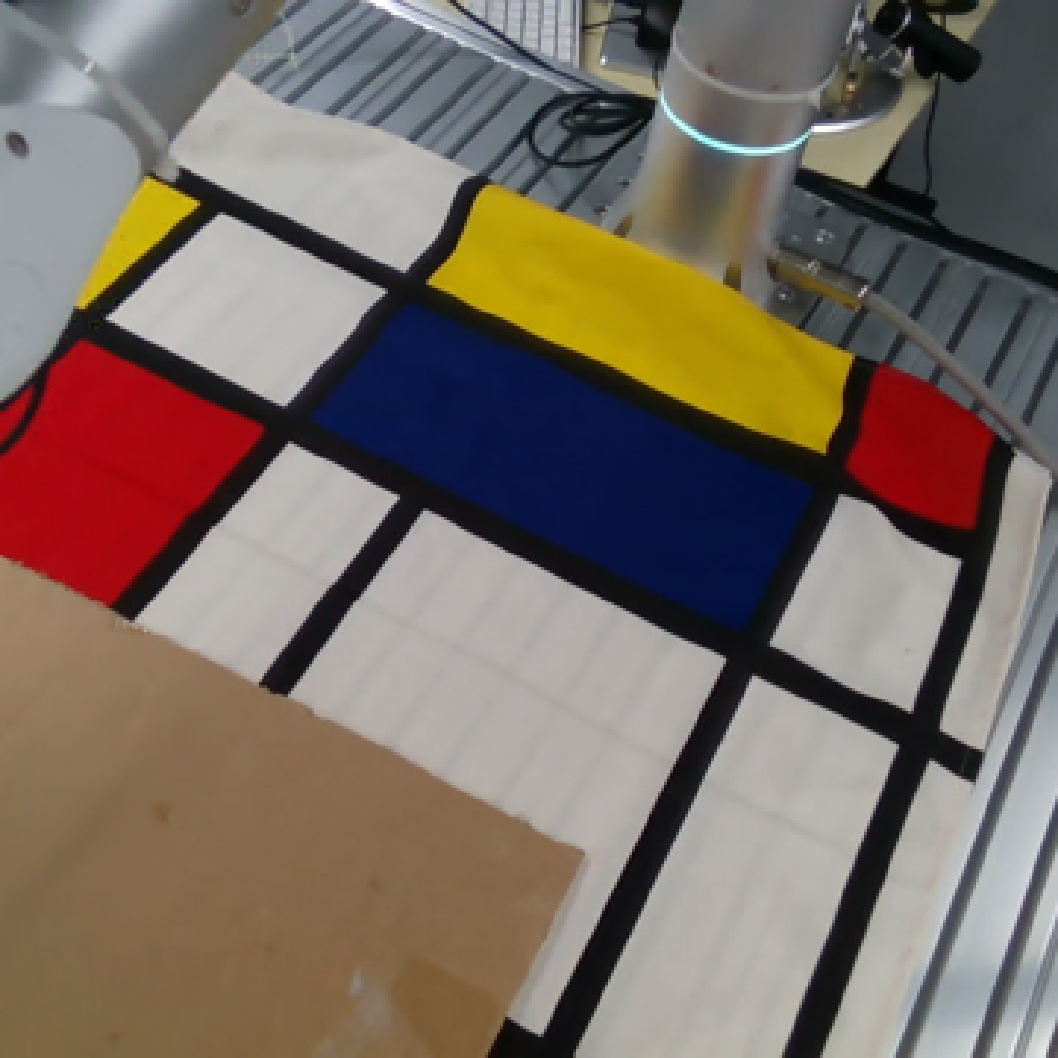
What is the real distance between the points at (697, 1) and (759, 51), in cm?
6.1
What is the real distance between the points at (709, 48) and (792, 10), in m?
0.069
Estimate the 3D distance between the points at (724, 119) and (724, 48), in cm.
5.6
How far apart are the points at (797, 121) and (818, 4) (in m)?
0.102
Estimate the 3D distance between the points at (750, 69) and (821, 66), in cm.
5.4
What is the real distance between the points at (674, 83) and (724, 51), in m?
0.067
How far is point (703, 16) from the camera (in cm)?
96.3
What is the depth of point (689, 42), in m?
0.988
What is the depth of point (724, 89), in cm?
98.3
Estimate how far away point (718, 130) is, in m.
1.010
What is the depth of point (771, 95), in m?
0.978
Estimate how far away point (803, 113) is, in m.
1.003
